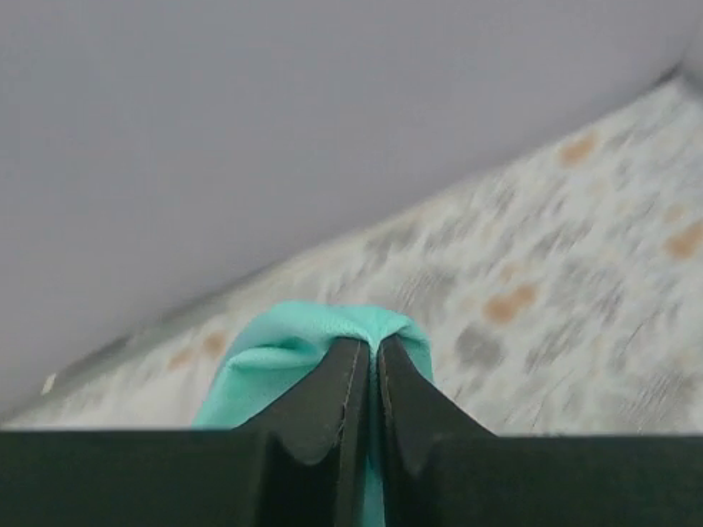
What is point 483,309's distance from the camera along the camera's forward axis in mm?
692

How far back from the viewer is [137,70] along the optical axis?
0.462 meters

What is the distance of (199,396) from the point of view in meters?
0.653

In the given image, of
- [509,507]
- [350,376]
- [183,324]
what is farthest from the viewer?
[183,324]

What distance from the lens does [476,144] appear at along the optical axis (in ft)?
2.546

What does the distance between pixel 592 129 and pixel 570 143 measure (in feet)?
0.160

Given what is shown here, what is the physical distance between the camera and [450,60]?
634mm

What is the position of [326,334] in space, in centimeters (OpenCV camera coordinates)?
(-0.6, 1.8, 14.1)

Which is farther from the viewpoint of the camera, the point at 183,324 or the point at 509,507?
the point at 183,324

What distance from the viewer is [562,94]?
79.4 cm

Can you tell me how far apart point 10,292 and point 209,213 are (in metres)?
0.207

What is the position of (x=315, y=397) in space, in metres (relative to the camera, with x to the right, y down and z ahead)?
(-0.006, 0.022, 0.094)

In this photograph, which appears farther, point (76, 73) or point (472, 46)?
point (472, 46)

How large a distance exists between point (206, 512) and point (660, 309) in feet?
2.466

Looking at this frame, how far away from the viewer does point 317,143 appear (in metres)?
0.624

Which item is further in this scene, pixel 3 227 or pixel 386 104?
pixel 386 104

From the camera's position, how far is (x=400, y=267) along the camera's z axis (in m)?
0.734

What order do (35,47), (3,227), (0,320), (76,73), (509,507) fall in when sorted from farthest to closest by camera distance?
(0,320) → (3,227) → (76,73) → (35,47) → (509,507)

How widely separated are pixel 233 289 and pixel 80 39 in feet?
1.230

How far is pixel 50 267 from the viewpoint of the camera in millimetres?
564

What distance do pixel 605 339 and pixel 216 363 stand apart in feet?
1.532

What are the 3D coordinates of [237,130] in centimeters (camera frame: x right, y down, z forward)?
(-11.1, -13.1, 55.7)

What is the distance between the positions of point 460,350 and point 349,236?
0.725 ft
